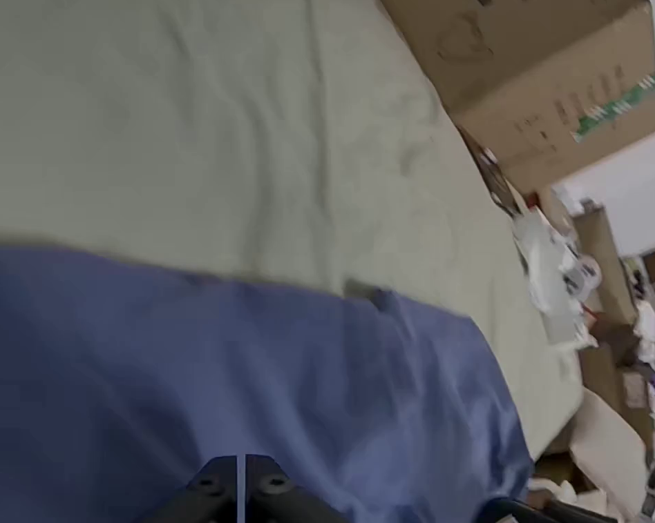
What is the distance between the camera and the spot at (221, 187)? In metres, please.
Approximately 0.203 m.
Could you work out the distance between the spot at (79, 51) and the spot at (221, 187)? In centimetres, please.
Looks like 11.4 cm.
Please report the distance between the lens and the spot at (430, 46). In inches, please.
Close to 30.8 in.
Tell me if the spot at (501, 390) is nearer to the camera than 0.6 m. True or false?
true
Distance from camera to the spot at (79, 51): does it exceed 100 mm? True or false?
true
